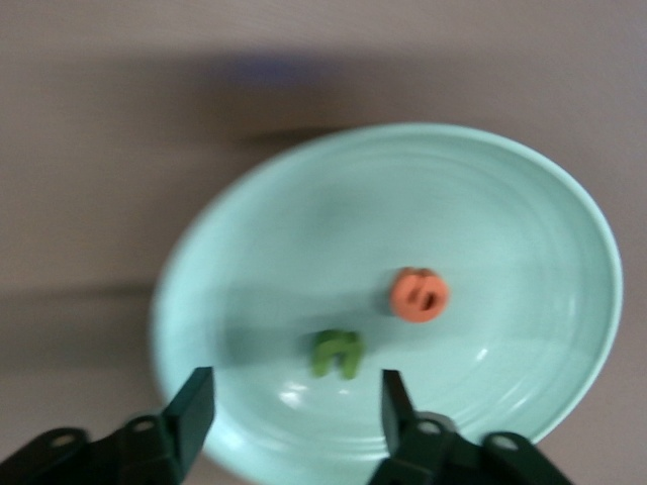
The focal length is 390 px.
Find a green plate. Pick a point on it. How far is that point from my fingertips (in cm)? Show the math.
Where the fingertips would meet: at (300, 386), depth ≈ 16.4 cm
Green plate: at (526, 212), depth ≈ 16.2 cm
Ahead = object depth - fingertip depth = 16.2 - 16.4 = -0.2 cm
Right of the fingertips ≈ 9.4 cm
Down from the fingertips ≈ -7.3 cm
Straight-line distance = sqrt(ahead^2 + right^2 + down^2) = sqrt((-0.2)^2 + 9.4^2 + (-7.3)^2) = 11.9 cm
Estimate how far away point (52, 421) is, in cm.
20.6
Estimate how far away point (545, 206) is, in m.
0.155
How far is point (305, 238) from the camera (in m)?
0.166
